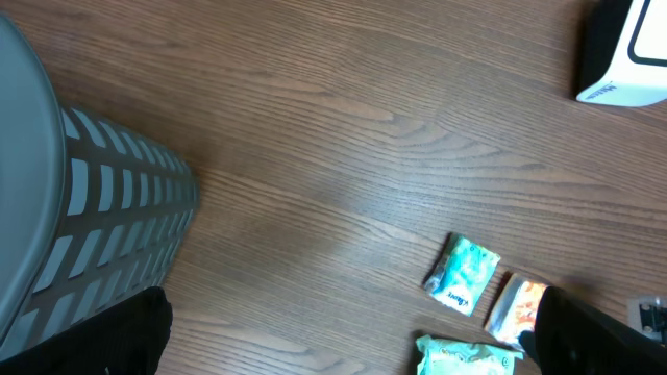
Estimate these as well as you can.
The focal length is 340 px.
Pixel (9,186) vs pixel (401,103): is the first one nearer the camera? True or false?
True
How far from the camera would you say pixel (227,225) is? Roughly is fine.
384 millimetres
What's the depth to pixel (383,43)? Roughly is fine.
391 millimetres
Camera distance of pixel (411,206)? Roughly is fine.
387 millimetres
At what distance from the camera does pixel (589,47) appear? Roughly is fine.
383 millimetres
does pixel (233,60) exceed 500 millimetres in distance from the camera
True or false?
False
